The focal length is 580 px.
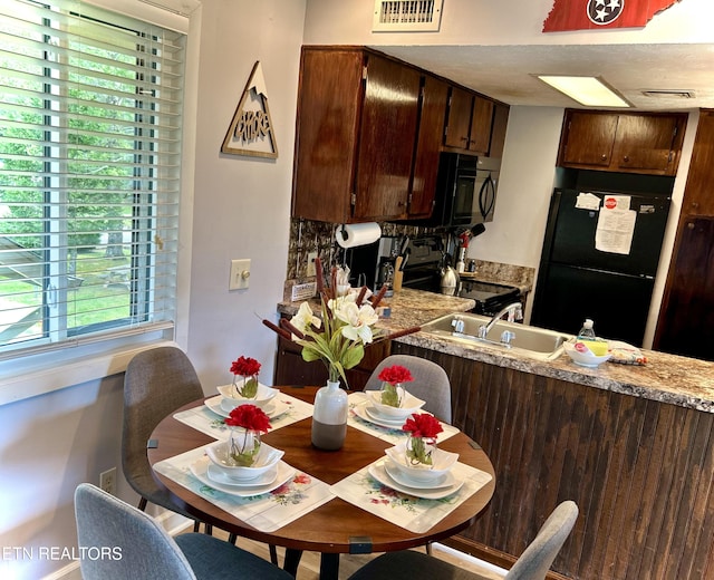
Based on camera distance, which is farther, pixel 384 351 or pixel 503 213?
pixel 503 213

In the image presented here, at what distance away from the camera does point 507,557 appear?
2465 millimetres

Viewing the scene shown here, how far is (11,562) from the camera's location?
73.3 inches

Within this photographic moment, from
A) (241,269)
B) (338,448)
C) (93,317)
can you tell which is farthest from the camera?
(241,269)

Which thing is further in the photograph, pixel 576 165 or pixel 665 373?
pixel 576 165

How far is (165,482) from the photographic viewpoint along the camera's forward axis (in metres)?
1.43

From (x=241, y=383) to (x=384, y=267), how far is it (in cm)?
171

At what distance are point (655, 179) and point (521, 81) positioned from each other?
5.62ft

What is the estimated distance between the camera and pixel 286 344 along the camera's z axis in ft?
9.43

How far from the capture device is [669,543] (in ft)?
7.19

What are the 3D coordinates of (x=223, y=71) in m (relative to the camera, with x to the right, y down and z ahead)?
(-0.53, -0.87, 2.29)

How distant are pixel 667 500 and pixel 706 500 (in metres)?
0.13

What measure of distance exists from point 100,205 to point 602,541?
229 centimetres

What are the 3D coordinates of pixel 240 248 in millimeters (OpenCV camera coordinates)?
(-517, -186, 2555)

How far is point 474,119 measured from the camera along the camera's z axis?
148 inches

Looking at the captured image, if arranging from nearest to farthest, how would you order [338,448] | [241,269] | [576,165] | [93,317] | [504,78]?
[338,448] < [93,317] < [241,269] < [504,78] < [576,165]

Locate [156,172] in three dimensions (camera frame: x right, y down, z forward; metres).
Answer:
(-0.76, -0.45, 2.18)

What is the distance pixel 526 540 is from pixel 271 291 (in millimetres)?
1590

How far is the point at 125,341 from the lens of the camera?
215 cm

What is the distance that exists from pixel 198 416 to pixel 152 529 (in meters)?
0.75

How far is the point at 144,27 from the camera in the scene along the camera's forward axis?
6.61ft

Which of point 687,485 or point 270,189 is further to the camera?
point 270,189

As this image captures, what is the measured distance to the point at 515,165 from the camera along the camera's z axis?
4.40 m
